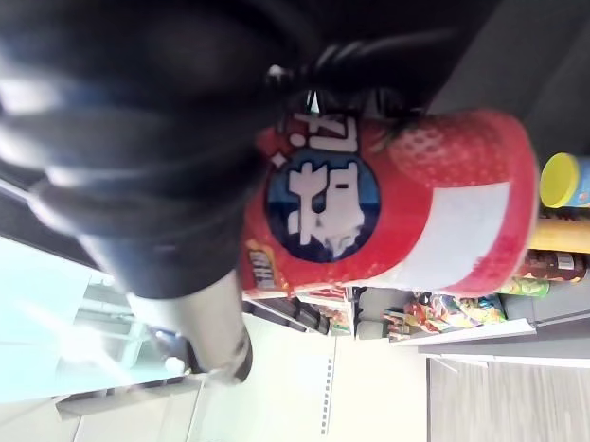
The distance between the lens and the tub @ 420,208 is 80 mm.
From where the picture was taken, the spot at pixel 344,240 is about 81 mm away.
As the crow flies, the spot at pixel 511,123 to the tub @ 420,208 is 39 mm.
From the spot at pixel 153,51 to the spot at pixel 344,240 it is 60 mm.
The 3D distance between the spot at pixel 341,204 and the spot at pixel 464,231 comes to 35 mm.
Seen from the camera, the spot at pixel 464,231 lies at a depth of 81 mm.
